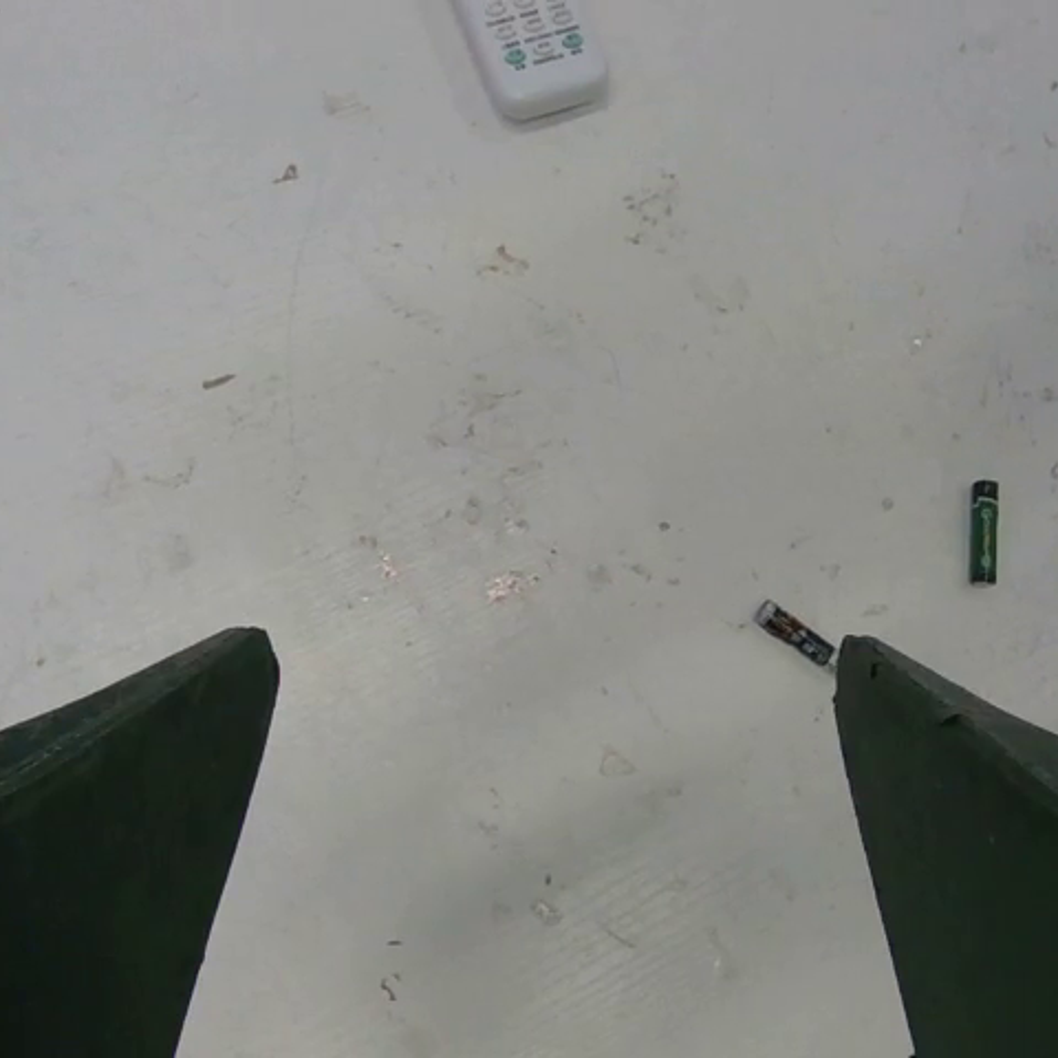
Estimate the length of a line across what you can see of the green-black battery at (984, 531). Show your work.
Actual size ≈ 4.2 cm
Edge pixels: (984, 481), (984, 583)
Size in the image = 583 - 481 = 102 px
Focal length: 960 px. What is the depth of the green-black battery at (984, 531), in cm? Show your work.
Distance from the camera = focal length * actual size / size in the image = 960 * 4.2 / 102 = 39.5 cm
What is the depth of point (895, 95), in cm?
42.8
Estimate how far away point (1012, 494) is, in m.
0.401
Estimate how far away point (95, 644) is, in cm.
35.4
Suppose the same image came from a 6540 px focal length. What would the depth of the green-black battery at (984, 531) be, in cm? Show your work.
Distance from the camera = focal length * actual size / size in the image = 6540 * 4.2 / 102 = 269.3 cm
